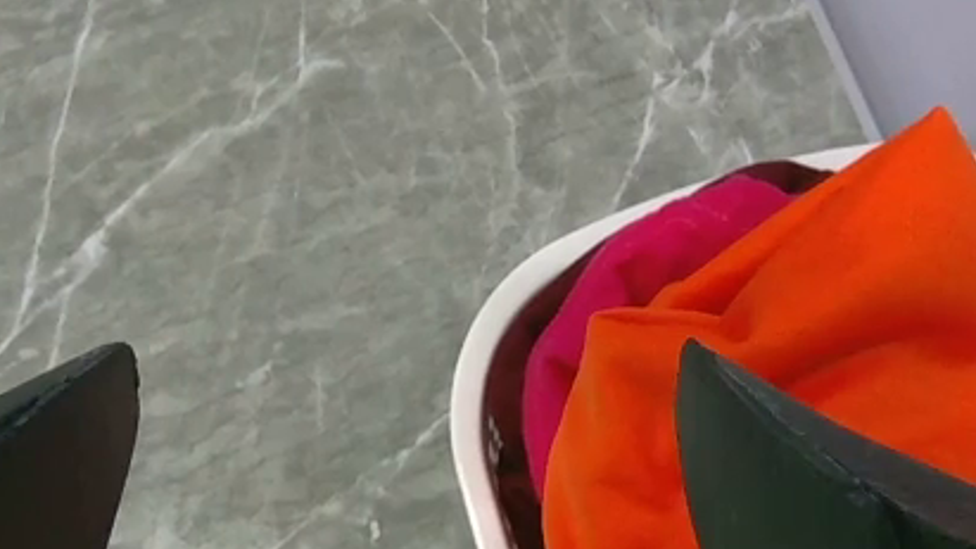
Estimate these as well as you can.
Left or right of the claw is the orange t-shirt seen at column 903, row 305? Right
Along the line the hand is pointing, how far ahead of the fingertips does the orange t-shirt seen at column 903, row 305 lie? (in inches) 2.0 inches
